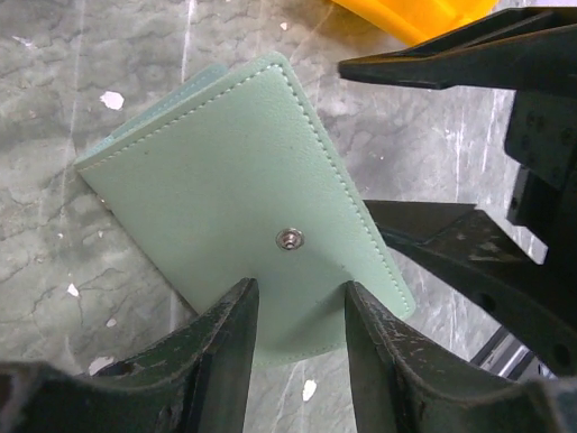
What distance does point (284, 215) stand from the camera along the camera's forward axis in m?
0.137

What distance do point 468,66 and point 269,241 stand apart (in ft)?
0.283

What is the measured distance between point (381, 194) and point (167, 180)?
0.161 metres

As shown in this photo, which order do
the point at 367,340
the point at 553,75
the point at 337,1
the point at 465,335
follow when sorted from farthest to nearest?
the point at 465,335 > the point at 337,1 > the point at 553,75 > the point at 367,340

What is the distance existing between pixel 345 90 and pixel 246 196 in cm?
13.7

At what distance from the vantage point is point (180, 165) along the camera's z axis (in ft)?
0.427

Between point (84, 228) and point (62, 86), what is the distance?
4.8 centimetres

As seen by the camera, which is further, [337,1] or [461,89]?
[461,89]

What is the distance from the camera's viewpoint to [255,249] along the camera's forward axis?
0.144 m

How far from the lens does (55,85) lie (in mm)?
149

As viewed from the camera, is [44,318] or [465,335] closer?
[44,318]

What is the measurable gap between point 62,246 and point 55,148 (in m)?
0.032

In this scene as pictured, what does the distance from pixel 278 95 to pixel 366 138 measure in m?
0.147

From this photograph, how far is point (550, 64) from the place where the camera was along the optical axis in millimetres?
125

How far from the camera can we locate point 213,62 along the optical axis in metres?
0.191

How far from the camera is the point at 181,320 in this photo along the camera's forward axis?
17.4 cm

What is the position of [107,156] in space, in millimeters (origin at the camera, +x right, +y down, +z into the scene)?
(-54, -18, 134)

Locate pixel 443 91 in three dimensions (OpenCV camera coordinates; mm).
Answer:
(114, -92, 321)

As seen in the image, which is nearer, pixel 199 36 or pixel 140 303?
pixel 140 303

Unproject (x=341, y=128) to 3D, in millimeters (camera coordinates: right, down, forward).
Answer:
(30, -48, 244)

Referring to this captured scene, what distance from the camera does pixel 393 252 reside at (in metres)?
0.272

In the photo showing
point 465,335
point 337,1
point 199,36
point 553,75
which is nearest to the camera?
point 553,75

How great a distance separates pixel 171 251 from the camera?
0.151 m
